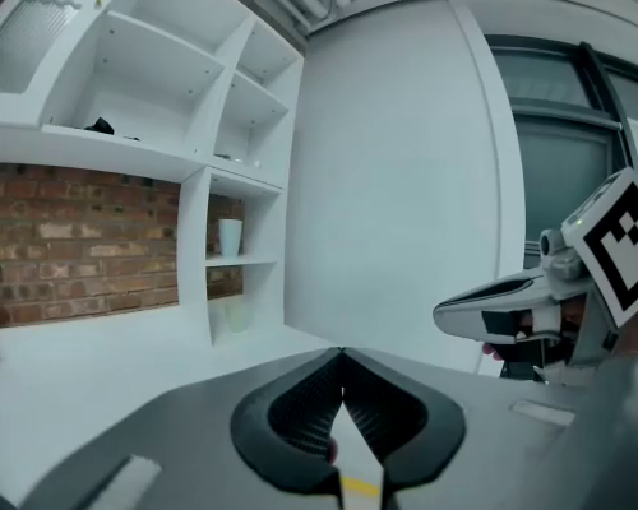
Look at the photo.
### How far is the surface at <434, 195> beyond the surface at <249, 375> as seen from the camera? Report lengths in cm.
Roughly 59 centimetres.

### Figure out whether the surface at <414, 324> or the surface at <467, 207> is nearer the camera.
Closer: the surface at <467, 207>

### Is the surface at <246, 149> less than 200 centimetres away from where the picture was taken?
yes

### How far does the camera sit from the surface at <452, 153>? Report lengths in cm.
Estimated at 62 centimetres.

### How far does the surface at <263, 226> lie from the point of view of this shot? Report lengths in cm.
Estimated at 74 centimetres.

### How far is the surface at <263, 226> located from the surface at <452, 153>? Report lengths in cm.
81 centimetres or so.

